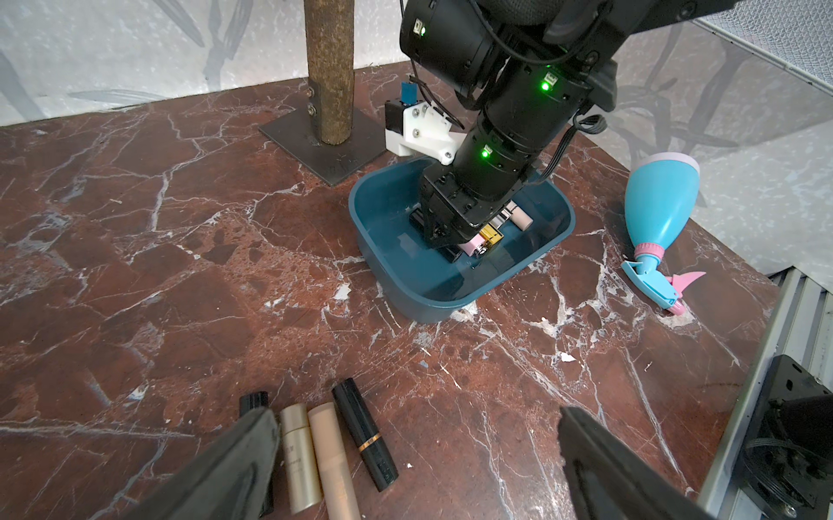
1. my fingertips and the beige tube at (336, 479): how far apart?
About 159 millimeters.
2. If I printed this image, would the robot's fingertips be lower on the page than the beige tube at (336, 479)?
No.
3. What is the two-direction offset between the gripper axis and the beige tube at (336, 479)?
Left by 56 millimeters / down by 138 millimeters.
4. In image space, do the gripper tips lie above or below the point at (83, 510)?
Above.
